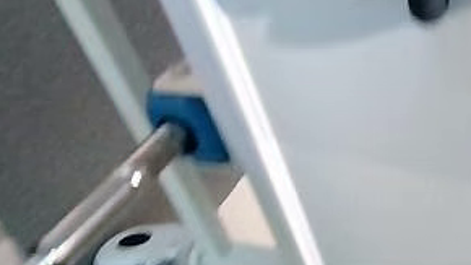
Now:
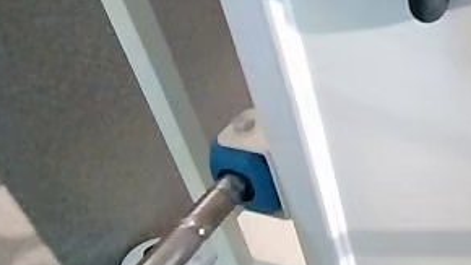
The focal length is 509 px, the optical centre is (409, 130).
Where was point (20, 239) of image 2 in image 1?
out of view
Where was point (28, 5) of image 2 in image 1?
out of view
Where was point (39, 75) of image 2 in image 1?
out of view
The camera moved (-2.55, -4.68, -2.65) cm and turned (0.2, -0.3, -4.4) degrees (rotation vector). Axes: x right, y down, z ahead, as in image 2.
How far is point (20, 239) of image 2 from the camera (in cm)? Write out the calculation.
In image 1: out of view, so can't triangulate
Estimated depth ~ 61.2 cm
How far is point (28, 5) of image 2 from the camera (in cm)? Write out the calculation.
In image 1: out of view, so can't triangulate
Estimated depth ~ 59.7 cm
